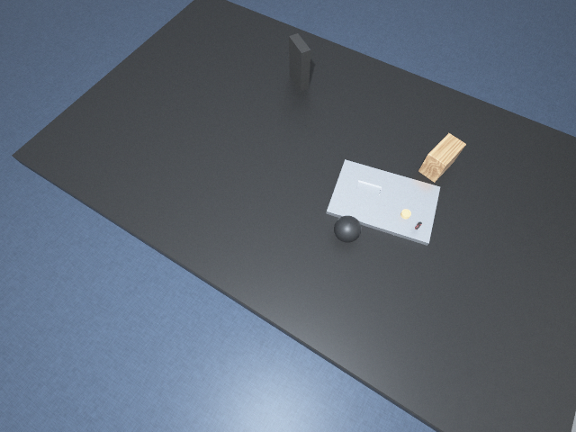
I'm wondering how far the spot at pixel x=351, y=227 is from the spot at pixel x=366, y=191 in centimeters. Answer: 10.0
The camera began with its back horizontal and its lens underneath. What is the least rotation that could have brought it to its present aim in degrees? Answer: 27
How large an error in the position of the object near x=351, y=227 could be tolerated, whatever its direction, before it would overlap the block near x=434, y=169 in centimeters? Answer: 16.2
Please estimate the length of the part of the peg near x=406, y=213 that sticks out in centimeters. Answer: 0.6
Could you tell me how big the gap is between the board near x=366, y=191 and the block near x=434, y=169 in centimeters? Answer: 1.1
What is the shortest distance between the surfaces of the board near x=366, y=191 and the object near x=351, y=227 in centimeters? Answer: 0.7
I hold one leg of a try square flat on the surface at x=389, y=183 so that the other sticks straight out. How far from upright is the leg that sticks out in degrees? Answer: 0
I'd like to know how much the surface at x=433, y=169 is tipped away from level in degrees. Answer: 90
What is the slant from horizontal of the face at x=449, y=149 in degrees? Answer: 0
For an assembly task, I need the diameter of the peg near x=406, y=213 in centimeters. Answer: 1.5
